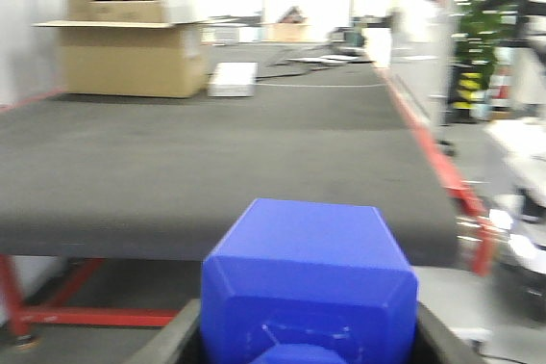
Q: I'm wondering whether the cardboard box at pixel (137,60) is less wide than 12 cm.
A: no
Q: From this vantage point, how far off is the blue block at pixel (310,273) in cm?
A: 9.8 cm
